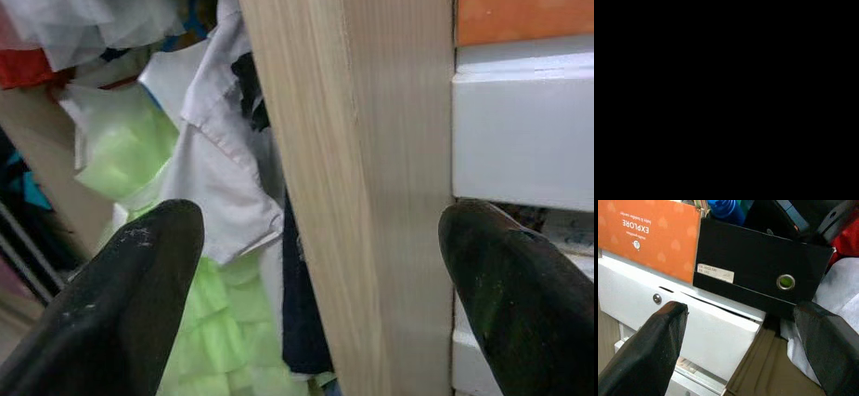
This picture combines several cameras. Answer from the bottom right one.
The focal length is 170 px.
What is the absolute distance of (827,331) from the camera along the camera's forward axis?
69 millimetres

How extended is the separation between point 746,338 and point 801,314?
20.3 centimetres

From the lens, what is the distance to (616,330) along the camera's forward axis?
503 mm

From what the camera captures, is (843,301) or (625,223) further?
(625,223)

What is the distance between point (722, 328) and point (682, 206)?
209 millimetres

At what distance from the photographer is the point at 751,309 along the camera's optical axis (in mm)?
294

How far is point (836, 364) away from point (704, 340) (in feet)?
0.92

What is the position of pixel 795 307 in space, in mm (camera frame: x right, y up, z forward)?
(41, -7, 100)

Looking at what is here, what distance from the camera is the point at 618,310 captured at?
0.40 meters

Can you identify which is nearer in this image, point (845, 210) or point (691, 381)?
point (845, 210)

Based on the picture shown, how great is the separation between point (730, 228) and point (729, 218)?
0.75 inches

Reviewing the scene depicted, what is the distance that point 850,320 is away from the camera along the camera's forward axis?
21.9cm

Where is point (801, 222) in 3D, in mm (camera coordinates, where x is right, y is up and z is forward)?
(86, 88, 195)

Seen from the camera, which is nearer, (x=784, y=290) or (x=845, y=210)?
(x=845, y=210)

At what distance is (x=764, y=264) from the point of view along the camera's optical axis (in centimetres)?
23.8

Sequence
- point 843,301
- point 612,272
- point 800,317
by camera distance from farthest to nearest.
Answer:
point 612,272 > point 843,301 > point 800,317

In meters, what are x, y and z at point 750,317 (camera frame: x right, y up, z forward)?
(0.040, -0.037, 0.299)

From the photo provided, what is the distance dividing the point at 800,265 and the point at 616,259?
0.37 m

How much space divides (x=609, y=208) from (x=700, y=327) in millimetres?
277

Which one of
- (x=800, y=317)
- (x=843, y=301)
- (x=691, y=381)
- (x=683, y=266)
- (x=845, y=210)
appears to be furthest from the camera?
(x=691, y=381)

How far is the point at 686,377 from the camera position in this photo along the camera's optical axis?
18.05 inches

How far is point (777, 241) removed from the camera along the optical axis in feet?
0.72

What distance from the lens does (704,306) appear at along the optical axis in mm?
303
